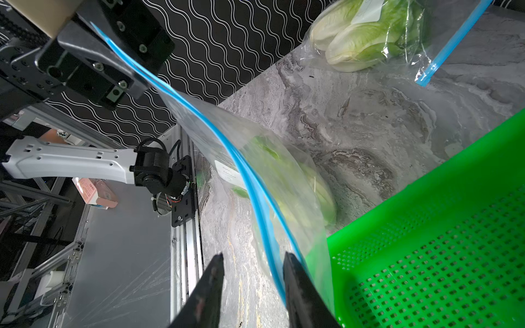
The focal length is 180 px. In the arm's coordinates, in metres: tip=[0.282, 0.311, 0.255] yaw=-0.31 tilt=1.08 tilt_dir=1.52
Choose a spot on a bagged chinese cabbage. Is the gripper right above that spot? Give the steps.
Bagged chinese cabbage: pixel (405, 34)
Where the gripper would land: (323, 278)
Error right in the image ≈ 0.201 m
Error up in the image ≈ 0.323 m
Image right, in the arm's axes = (cos(yaw), sin(yaw)) = (cos(-0.31), sin(-0.31)) = (0.952, -0.305)
Image up, in the arm's axes = (-sin(yaw), cos(yaw)) = (0.305, 0.952)
Move = error right · image right + error up · image up = 0.201 · (0.952, -0.305) + 0.323 · (0.305, 0.952) = (0.290, 0.246) m
Goal = tip + move = (0.282, 0.311) + (0.290, 0.246) = (0.572, 0.557) m
Distance to move = √(0.290² + 0.246²) = 0.380 m
Lined up (within 0.02 m)? 0.380 ≥ 0.02, so no
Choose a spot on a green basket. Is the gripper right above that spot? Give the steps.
Green basket: pixel (429, 258)
Where the gripper would land: (323, 278)
Error right in the image ≈ 0.137 m
Error up in the image ≈ 0.021 m
Image right, in the arm's axes = (cos(yaw), sin(yaw)) = (cos(-0.31), sin(-0.31)) = (0.952, -0.305)
Image up, in the arm's axes = (-sin(yaw), cos(yaw)) = (0.305, 0.952)
Move = error right · image right + error up · image up = 0.137 · (0.952, -0.305) + 0.021 · (0.305, 0.952) = (0.137, -0.022) m
Goal = tip + move = (0.282, 0.311) + (0.137, -0.022) = (0.419, 0.289) m
Distance to move = √(0.137² + (-0.022)²) = 0.139 m
Lined up (within 0.02 m)? 0.139 ≥ 0.02, so no
